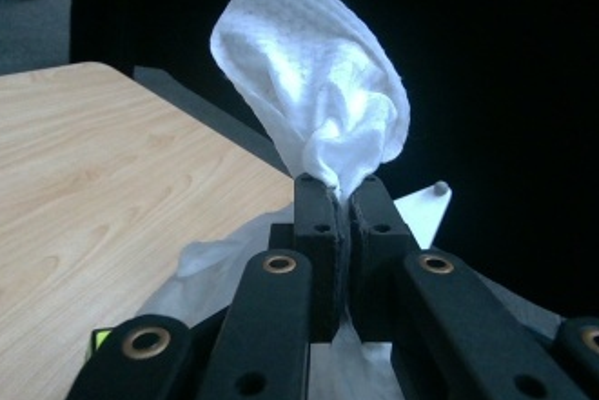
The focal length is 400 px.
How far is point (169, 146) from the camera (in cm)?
46.8
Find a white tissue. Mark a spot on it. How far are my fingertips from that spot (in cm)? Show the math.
Where the fingertips would meet: pixel (331, 215), depth ≈ 11.4 cm
White tissue: pixel (302, 59), depth ≈ 12.2 cm
Ahead = object depth − fingertip depth = 12.2 − 11.4 = 0.8 cm
Right of the fingertips ≈ -0.8 cm
Down from the fingertips ≈ -4.8 cm
Distance = √(ahead² + right² + down²) = √(0.8² + (-0.8)² + (-4.8)²) = 4.9 cm
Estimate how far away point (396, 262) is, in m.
0.078
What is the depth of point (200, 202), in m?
0.413
